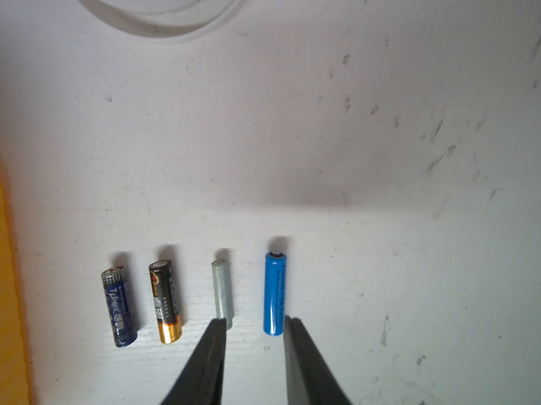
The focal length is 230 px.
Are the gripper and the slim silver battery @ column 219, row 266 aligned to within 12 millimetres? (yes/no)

No.

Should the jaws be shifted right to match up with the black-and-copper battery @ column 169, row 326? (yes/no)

No.

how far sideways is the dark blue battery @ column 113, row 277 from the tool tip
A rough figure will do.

I'd say 89 millimetres left.

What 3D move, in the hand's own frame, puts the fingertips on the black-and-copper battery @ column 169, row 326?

The gripper should go 54 millimetres left, 46 millimetres down and 35 millimetres forward.

